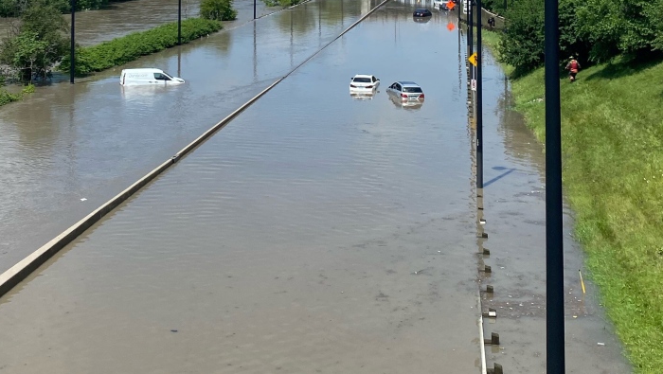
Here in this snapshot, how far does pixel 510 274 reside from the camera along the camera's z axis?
55.9ft

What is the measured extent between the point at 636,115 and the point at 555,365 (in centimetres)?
2033

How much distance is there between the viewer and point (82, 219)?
19521mm

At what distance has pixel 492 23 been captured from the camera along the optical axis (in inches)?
2575

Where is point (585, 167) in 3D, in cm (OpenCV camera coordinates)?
(588, -46, 2431)

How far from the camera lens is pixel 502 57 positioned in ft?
143

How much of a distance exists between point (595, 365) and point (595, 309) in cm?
219

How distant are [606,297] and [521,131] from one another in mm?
15960

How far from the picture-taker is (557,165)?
8.55m

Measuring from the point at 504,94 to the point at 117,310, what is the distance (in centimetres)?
2687

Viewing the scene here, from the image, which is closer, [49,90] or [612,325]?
[612,325]

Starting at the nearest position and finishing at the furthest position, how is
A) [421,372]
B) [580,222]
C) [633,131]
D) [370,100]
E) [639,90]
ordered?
[421,372]
[580,222]
[633,131]
[639,90]
[370,100]

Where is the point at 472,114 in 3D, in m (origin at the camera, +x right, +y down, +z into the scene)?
(4.65, -2.42, 34.57)

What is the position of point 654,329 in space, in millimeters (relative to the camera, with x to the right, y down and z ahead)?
(4306, 1890, 14097)

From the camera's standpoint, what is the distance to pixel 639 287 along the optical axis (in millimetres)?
15844

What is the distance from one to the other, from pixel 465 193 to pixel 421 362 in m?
10.1

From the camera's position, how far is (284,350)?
43.9 feet

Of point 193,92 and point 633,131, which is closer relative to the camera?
point 633,131

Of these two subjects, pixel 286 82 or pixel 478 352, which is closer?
pixel 478 352

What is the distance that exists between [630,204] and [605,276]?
4.01m

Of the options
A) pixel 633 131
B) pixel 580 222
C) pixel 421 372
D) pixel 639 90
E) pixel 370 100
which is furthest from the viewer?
pixel 370 100

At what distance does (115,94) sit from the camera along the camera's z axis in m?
38.8

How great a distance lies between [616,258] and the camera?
17.5 metres
